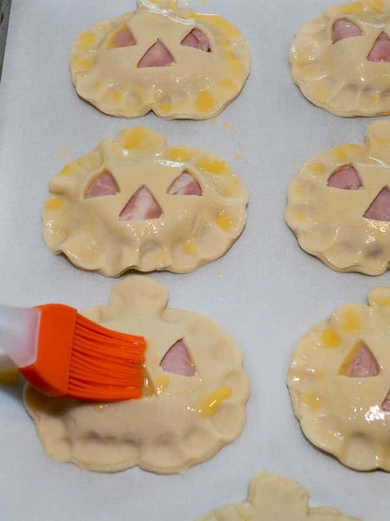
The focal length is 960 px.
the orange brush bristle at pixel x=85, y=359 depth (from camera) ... 39.0 cm
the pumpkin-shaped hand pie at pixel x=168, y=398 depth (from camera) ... 40.0 cm
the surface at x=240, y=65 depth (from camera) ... 48.0 cm
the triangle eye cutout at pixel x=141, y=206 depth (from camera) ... 44.0 cm
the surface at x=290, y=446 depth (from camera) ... 40.7 cm
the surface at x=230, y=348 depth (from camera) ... 42.0 cm
